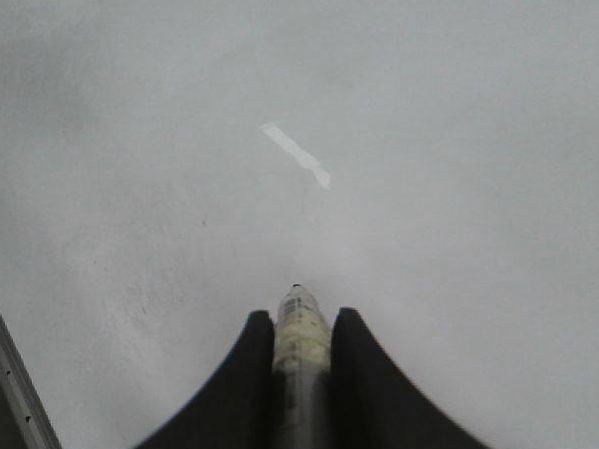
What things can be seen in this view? Two dark gripper fingers, a pointed object between them, a pale surface, a whitish streak and a dark strip at the lower left.
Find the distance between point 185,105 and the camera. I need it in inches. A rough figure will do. About 10 inches from the camera.
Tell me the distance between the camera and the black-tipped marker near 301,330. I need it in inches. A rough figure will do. I'd say 4 inches.
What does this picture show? A dark gripper holds a pointed, pen-like object over a pale grey surface that has a short whitish streak on it.
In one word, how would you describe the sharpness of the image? Blurry
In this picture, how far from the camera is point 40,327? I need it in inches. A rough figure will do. It's roughly 11 inches from the lens.
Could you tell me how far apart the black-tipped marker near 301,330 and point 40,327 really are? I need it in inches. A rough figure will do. Best guess: 10 inches.
